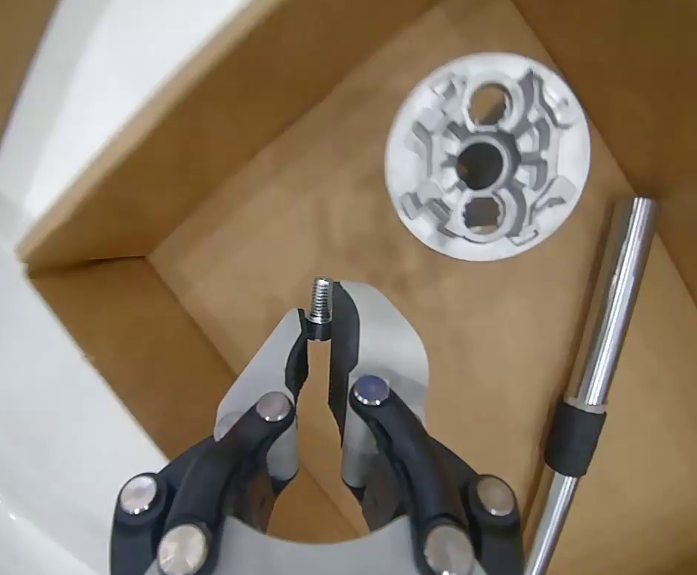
Input: Does the spot at pixel (333, 474) sit beyond the 47 cm mark from the camera? Return a boolean.
Output: False
Input: Need the closer of the chrome rod at (609, 301) and the spot at pixel (32, 522) to the camera. Answer in a sentence.
Output: In this photo, of the chrome rod at (609, 301) and the spot at pixel (32, 522), the one closer to the camera is the chrome rod at (609, 301).
Input: Would the spot at pixel (3, 48) be more than 9.6 cm from the camera in this shot? Return a boolean.
Output: True
Input: how far apart the spot at pixel (265, 9) and the spot at pixel (508, 289)
Answer in a sentence.
Output: The Euclidean distance from the spot at pixel (265, 9) to the spot at pixel (508, 289) measures 14 cm.
Input: Quick one: depth of the small threaded bolt at (320, 304)? Answer in a sentence.
Output: The small threaded bolt at (320, 304) appears at a camera distance of 12 cm.
Input: From the small threaded bolt at (320, 304), how far is the chrome rod at (609, 301)? Answer in a sentence.
Output: The direct distance between the small threaded bolt at (320, 304) and the chrome rod at (609, 301) works out to 12 cm.
